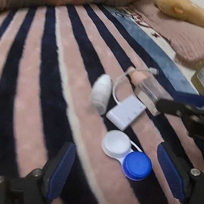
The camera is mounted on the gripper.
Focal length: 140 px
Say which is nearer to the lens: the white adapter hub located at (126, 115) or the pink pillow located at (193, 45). The white adapter hub.
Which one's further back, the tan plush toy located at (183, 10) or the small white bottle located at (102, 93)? The tan plush toy.
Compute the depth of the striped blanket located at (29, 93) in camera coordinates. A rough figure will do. ~159 millimetres.
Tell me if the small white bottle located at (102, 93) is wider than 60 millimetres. Nope.
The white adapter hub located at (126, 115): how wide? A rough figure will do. ~30 millimetres.
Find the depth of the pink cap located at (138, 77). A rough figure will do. ~216 millimetres.
